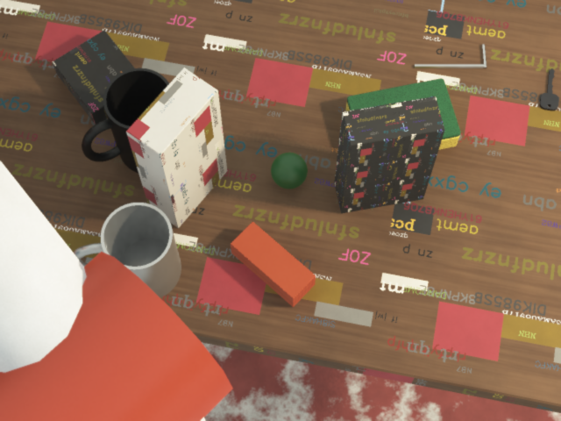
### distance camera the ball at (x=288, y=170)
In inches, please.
44.1

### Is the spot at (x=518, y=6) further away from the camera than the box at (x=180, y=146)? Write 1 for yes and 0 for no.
1

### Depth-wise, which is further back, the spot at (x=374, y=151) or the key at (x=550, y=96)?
key at (x=550, y=96)

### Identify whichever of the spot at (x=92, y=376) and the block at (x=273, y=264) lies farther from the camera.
block at (x=273, y=264)

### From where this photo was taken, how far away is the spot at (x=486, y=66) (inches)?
47.6

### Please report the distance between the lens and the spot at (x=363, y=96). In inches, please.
45.8

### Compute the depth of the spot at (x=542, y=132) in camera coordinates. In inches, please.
46.5

